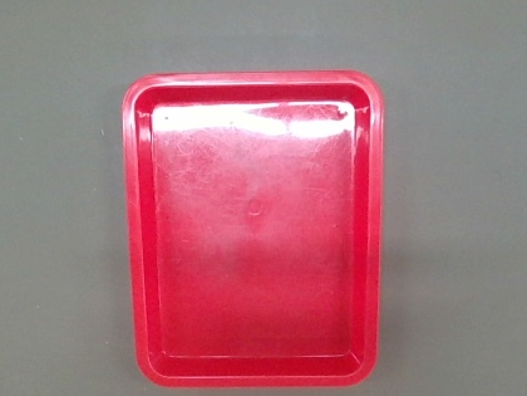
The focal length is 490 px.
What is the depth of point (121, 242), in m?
0.544
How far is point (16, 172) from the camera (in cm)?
53.4
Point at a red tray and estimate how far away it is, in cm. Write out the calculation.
Position in the image: (254, 167)
Edges: (252, 73), (255, 385)
Size in pixels = sqrt((255 - 252)^2 + (385 - 73)^2) = 312 px
Physical size ≈ 32.9 cm
Depth = focal length * physical size / size in pixels = 490 * 32.9 / 312 = 51.7 cm
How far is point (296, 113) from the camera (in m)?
0.515
